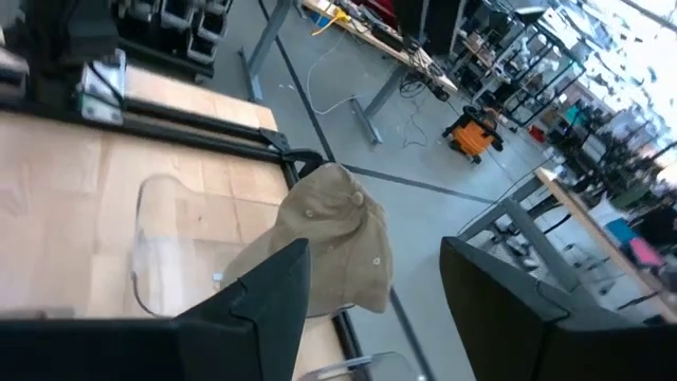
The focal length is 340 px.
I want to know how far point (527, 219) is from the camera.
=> Approx. 238.9cm.
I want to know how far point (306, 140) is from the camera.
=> Approx. 244.9cm.
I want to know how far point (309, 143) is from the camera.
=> Approx. 244.6cm.
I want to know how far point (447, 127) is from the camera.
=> Approx. 446.6cm.
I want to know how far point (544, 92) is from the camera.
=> Approx. 491.9cm.
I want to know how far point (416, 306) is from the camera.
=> Approx. 194.3cm.
